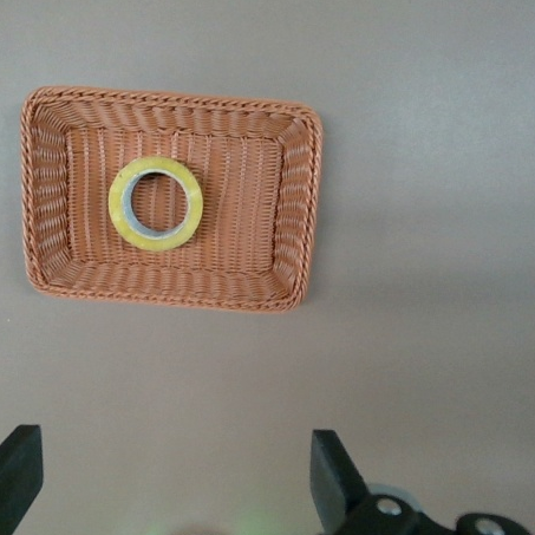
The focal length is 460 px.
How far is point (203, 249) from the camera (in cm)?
60.8
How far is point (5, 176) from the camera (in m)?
0.596
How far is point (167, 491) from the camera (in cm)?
69.3
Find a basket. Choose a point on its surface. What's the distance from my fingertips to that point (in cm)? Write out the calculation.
Where the fingertips would meet: at (178, 454), depth ≈ 16.4 cm
Basket: at (252, 151), depth ≈ 57.6 cm
Ahead = object depth − fingertip depth = 57.6 − 16.4 = 41.2 cm
Right of the fingertips ≈ 6.7 cm
Down from the fingertips ≈ -22.5 cm
Total distance = √(ahead² + right² + down²) = √(41.2² + 6.7² + (-22.5)²) = 47.4 cm
